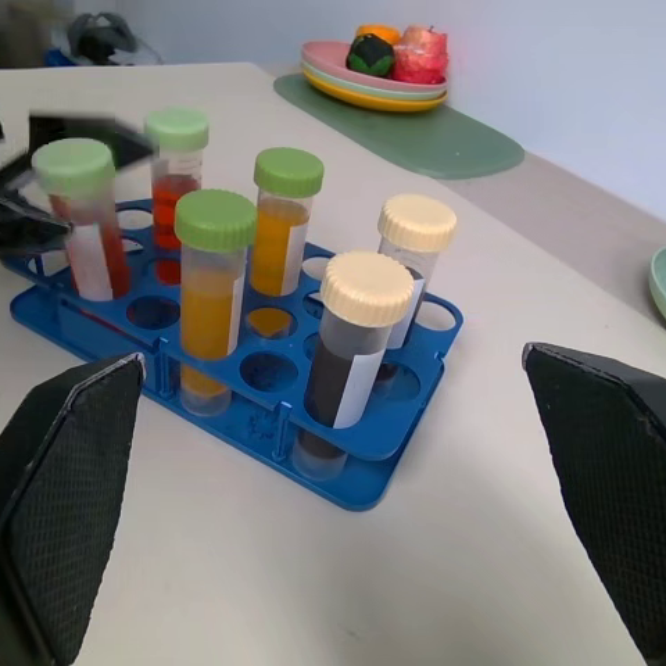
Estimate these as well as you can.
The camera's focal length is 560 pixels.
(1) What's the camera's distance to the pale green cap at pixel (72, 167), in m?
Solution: Around 0.236 meters.
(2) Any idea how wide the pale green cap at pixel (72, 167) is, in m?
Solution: About 0.034 meters, judging by the image.
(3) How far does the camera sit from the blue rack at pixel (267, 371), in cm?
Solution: Maybe 27.4 centimeters.
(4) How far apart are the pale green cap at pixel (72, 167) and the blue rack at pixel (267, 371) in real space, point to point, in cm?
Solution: Straight line: 12.7 centimeters.
